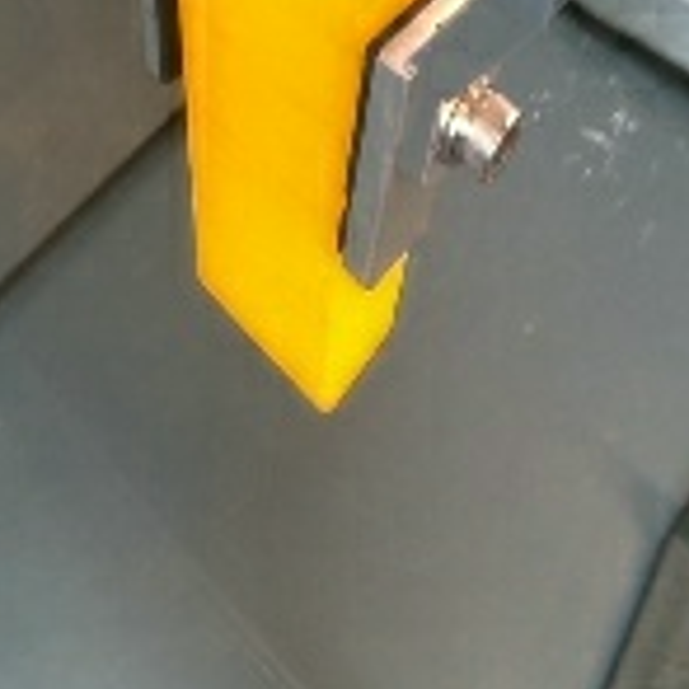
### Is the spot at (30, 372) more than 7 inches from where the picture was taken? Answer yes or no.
Yes

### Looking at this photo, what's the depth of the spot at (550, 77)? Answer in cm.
About 33 centimetres

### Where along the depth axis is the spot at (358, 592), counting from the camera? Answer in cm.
About 23 centimetres

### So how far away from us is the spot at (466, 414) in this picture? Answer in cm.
About 26 centimetres

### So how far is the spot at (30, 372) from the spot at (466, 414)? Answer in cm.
About 15 centimetres

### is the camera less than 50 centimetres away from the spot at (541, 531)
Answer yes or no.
Yes

